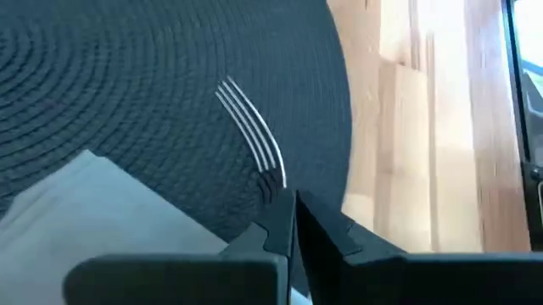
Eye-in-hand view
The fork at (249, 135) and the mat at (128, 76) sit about 69 mm from each other.
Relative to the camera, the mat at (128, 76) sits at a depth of 140 mm.
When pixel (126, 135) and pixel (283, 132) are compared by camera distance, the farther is pixel (283, 132).
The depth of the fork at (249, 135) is 152 mm.
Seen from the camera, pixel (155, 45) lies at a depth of 149 mm.
